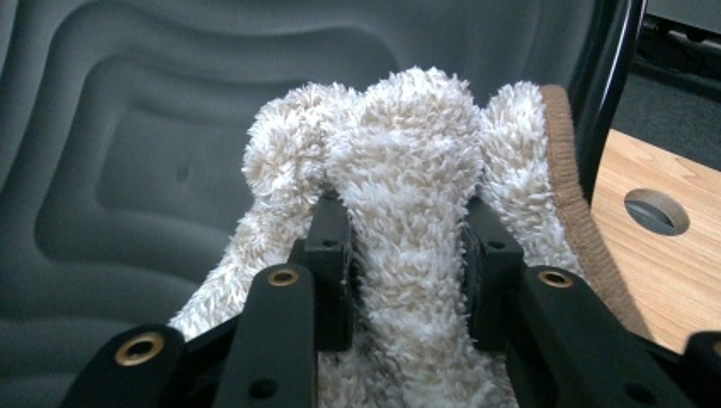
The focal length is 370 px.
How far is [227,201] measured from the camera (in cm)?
13.0

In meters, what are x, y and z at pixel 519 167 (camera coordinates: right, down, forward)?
(0.042, -0.009, 0.097)

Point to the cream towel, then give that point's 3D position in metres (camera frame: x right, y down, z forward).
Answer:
[424, 170], at (0.016, -0.008, 0.090)

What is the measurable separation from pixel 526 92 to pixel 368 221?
5.7cm

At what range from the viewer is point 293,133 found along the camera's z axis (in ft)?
0.339

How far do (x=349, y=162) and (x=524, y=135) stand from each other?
4.7cm

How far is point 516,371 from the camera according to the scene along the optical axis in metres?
0.071

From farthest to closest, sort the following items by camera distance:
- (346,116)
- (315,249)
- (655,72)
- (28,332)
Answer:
(655,72), (28,332), (346,116), (315,249)

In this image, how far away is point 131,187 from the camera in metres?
0.133

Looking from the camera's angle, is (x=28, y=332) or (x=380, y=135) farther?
(x=28, y=332)

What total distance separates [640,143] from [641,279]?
16.1 cm

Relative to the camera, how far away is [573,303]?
0.205 ft

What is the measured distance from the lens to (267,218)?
99mm

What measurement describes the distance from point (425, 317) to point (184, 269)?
8.8cm

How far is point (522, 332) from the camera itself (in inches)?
2.73

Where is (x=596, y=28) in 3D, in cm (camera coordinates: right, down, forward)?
(8.2, -6.1, 12.7)

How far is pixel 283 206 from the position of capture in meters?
0.099

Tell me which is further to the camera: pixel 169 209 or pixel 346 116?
pixel 169 209
